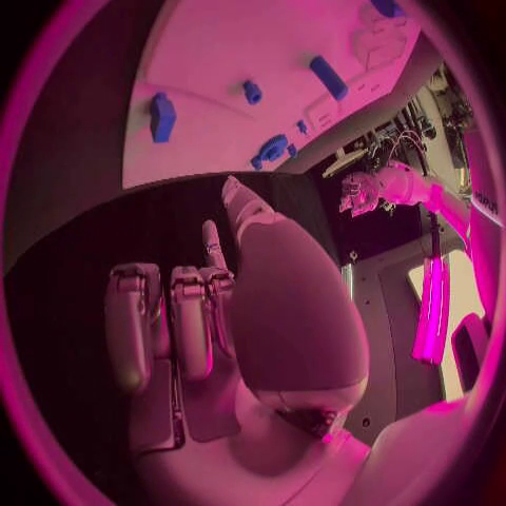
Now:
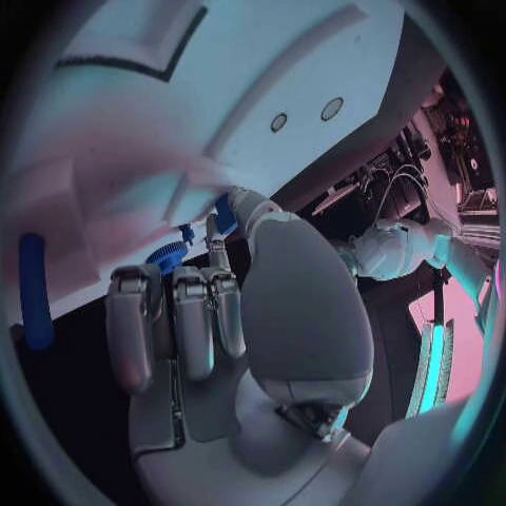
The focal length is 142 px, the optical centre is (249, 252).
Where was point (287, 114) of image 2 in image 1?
[363, 86]
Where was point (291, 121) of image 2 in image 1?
[362, 89]
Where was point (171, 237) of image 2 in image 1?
[289, 129]
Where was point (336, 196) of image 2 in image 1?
[346, 160]
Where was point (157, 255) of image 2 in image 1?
[278, 138]
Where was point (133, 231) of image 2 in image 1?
[296, 106]
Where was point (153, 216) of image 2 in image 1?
[306, 104]
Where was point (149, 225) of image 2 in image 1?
[300, 108]
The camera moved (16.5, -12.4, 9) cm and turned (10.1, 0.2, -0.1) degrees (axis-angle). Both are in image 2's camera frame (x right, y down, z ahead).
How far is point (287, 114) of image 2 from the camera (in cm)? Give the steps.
Same point in image 1: (363, 86)
Lens distortion: too large to triangulate
Estimated depth ≈ 7.1 cm
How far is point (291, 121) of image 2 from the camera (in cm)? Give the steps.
Same point in image 1: (362, 89)
Lens distortion: too large to triangulate
Estimated depth ≈ 7.9 cm
